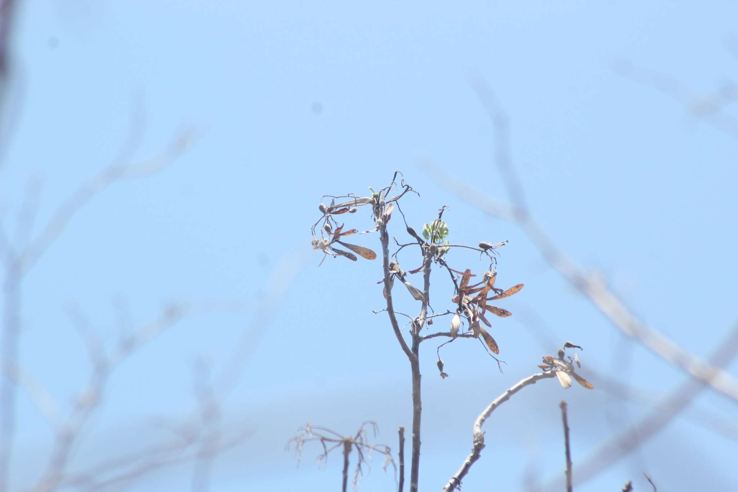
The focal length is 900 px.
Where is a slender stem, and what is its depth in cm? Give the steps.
Location: (388, 293)
Edges: (381, 225), (410, 360)
Apparent span = √((410 − 381)² + (360 − 225)²) = 138 px
Physical span ≈ 16.3 cm
Depth = focal length × physical span ÷ apparent span = 900 × 16.3 ÷ 138 = 106.3 cm
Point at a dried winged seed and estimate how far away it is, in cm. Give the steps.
Location: (352, 203)
Edges: (328, 209), (373, 198)
Apparent span = √((373 − 328)² + (209 − 198)²) = 46 px
Physical span ≈ 6.2 cm
Depth = focal length × physical span ÷ apparent span = 900 × 6.2 ÷ 46 = 121.3 cm
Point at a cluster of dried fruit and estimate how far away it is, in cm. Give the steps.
Location: (480, 305)
Edges: (476, 337), (484, 272)
Apparent span = √((484 − 476)² + (337 − 272)²) = 65 px
Physical span ≈ 8.1 cm
Depth = focal length × physical span ÷ apparent span = 900 × 8.1 ÷ 65 = 112.2 cm
